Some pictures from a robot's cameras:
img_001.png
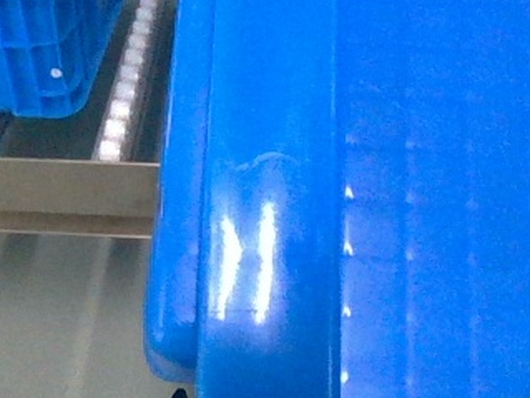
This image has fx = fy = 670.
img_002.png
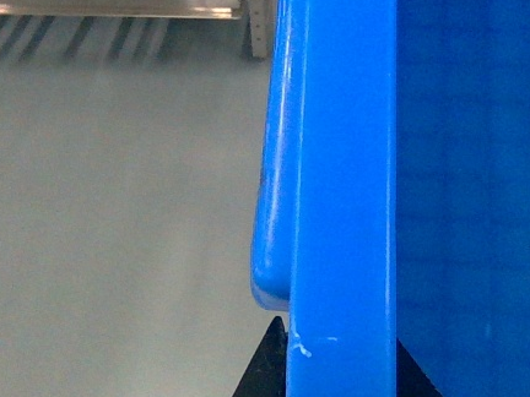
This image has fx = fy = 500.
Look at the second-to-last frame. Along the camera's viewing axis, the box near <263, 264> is seven centimetres out.
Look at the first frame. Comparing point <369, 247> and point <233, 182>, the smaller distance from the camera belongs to point <233, 182>.
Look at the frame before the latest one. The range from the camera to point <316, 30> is eight centimetres.
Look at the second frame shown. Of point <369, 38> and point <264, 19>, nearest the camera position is point <369, 38>.
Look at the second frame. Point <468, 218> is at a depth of twenty-three centimetres.
